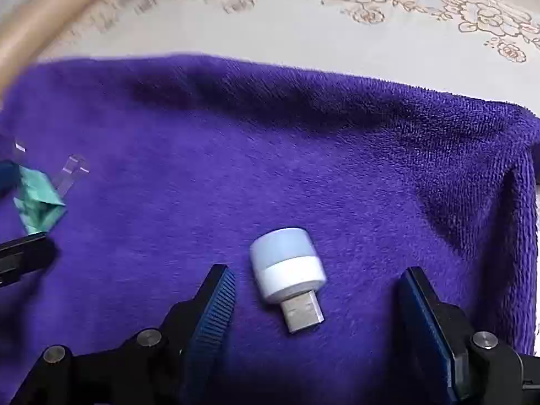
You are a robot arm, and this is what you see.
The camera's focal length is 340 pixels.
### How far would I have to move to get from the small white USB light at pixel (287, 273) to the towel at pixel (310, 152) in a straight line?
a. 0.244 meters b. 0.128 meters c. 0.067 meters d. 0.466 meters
c

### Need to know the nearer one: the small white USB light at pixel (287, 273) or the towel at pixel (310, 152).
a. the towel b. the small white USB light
b

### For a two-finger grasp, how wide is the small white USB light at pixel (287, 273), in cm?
2.4 centimeters.

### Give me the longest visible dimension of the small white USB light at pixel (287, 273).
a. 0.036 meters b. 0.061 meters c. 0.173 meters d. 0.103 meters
a

